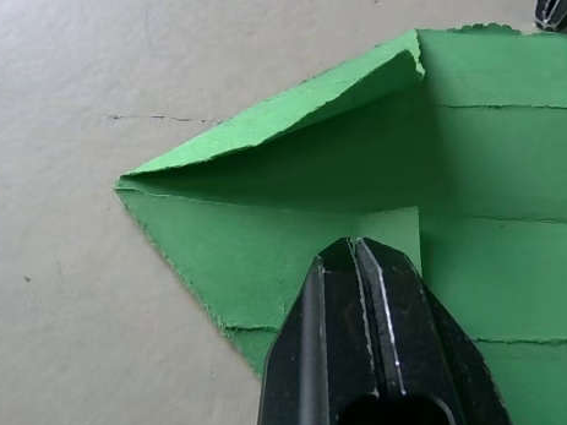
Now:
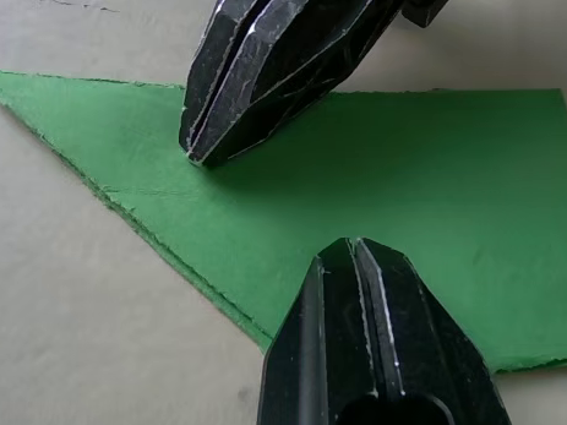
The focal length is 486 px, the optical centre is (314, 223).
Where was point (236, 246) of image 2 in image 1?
hidden
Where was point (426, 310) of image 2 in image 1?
on the gripper
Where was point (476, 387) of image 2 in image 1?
on the gripper
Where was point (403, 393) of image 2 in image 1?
on the gripper
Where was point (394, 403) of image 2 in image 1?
on the gripper
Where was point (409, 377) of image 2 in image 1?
on the gripper
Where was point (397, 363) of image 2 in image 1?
on the gripper
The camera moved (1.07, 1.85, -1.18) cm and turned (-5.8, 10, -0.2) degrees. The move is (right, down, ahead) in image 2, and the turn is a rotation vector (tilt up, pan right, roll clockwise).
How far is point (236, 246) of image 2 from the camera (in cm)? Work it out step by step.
Same point in image 1: hidden, so can't triangulate
Depth ≈ 9.8 cm
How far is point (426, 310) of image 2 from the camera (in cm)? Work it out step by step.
Same point in image 1: it moves with the camera, so can't triangulate
Depth ≈ 6.9 cm
